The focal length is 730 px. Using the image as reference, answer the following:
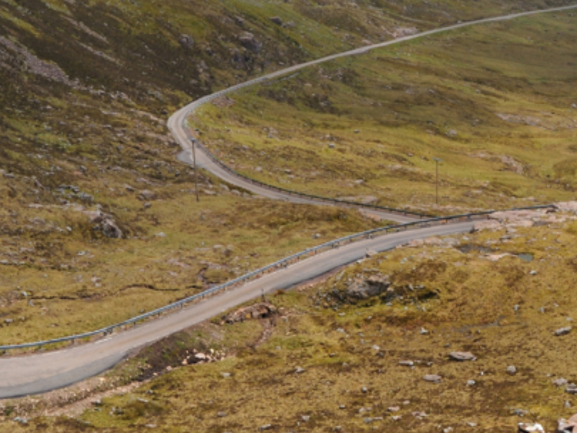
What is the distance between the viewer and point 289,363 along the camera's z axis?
221 ft

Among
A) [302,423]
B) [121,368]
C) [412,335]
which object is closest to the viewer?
[302,423]

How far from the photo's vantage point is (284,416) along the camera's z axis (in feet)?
172

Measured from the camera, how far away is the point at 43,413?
5412cm

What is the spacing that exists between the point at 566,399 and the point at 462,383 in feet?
27.9

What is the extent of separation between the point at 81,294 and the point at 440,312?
38.9 metres

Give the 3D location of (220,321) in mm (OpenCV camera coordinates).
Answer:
(-7072, 10522, 74643)

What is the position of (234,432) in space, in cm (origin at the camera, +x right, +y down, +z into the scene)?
(-369, 1424, 4944)

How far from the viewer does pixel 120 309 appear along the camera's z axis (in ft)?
244

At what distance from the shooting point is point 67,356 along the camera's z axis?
62.9m

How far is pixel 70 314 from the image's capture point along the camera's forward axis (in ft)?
235

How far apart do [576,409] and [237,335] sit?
110ft

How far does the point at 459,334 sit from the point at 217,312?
24.7 meters

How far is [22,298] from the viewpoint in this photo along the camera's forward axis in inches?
2921

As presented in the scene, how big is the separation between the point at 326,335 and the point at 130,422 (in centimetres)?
2651

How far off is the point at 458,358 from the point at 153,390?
26680mm

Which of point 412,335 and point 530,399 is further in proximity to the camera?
point 412,335

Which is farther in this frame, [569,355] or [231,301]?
[231,301]

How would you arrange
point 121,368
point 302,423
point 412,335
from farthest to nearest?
point 412,335 > point 121,368 > point 302,423

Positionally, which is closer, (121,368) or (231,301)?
(121,368)

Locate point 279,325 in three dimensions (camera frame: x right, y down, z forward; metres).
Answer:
(-1.01, 11.15, 76.30)

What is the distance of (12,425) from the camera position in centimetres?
5106

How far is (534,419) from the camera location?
48271mm
